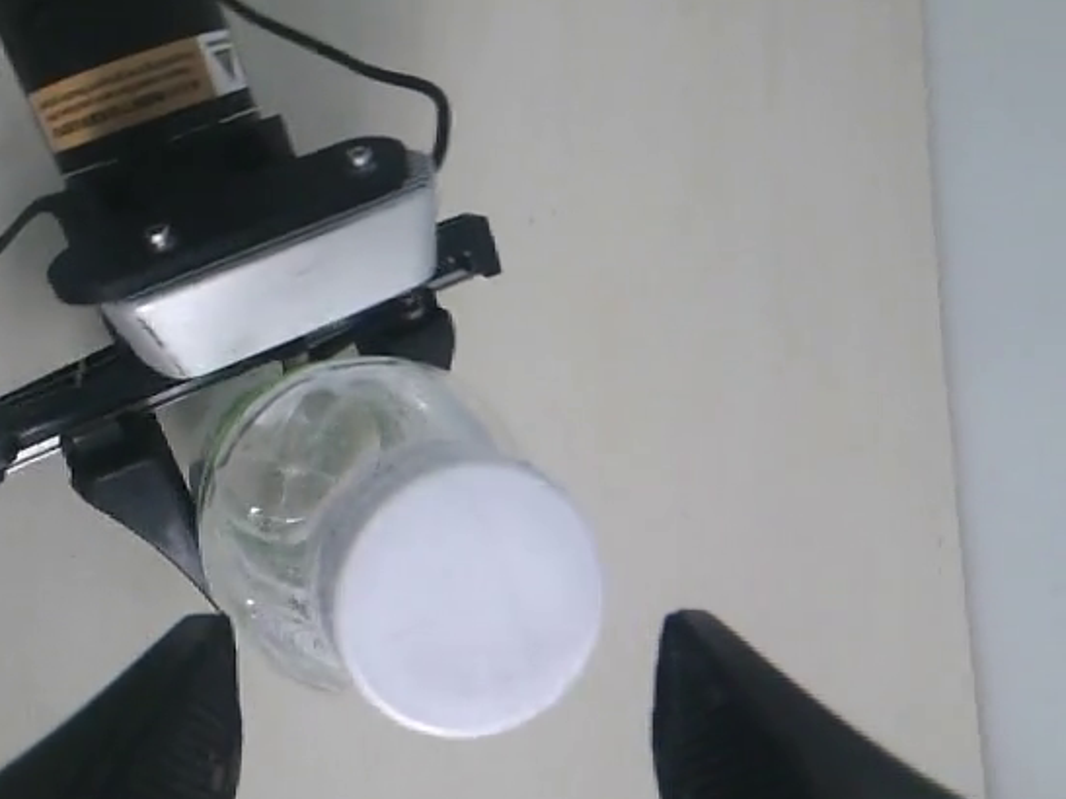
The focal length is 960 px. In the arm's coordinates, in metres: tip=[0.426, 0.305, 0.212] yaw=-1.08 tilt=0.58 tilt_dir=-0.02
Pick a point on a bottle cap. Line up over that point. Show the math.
Bottle cap: pixel (462, 599)
Spot straight below the gripper: (431, 680)
Gap right in the image ≈ 0.003 m
Gap up in the image ≈ 0.011 m
Image right, in the arm's axes = (cos(yaw), sin(yaw)) = (cos(-1.08), sin(-1.08)) = (0.471, -0.882)
Image up, in the arm's axes = (-sin(yaw), cos(yaw)) = (0.882, 0.471)
Move = gap right × image right + gap up × image up = 0.003 × (0.471, -0.882) + 0.011 × (0.882, 0.471) = (0.011, 0.003) m
Target = tip + move = (0.426, 0.305) + (0.011, 0.003) = (0.437, 0.308) m
Length of the move = √(0.011² + 0.003²) = 0.011 m
Lined up before moving (within 0.02 m)? 0.011 < 0.02, so yes
